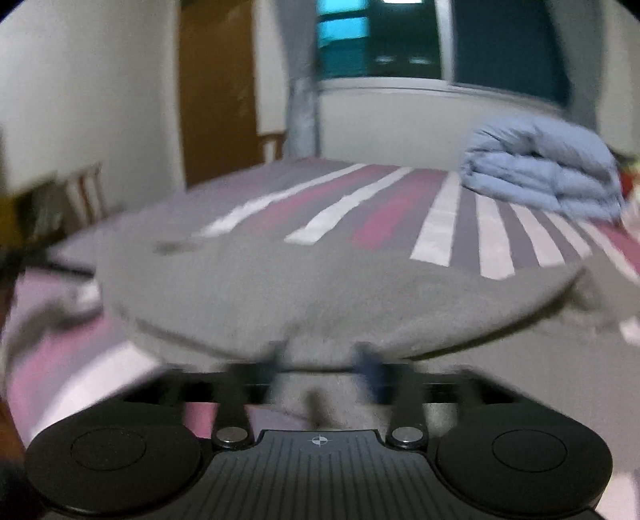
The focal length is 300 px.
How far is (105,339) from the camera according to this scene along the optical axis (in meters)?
0.25

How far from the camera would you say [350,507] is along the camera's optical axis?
3.9 centimetres

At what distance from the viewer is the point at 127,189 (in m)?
1.86

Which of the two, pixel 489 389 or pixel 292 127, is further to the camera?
pixel 292 127

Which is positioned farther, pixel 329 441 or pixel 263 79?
pixel 263 79

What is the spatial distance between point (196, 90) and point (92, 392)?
7.611 feet

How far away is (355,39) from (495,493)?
199.3cm

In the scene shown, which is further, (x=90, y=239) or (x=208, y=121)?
(x=208, y=121)

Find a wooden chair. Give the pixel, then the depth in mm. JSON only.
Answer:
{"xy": [86, 192], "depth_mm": 1460}

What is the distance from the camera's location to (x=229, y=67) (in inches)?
64.06

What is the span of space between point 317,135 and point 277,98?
0.37m

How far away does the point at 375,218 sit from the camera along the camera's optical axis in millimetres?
533

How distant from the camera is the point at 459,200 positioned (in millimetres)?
652

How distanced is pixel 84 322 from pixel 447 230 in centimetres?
55.2

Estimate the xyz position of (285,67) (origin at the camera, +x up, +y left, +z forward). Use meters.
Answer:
(1.238, 0.208, 1.446)

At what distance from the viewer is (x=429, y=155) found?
4.876ft

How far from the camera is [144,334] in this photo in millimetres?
256

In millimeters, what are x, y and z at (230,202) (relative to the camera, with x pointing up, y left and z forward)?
(186, 224, 705)
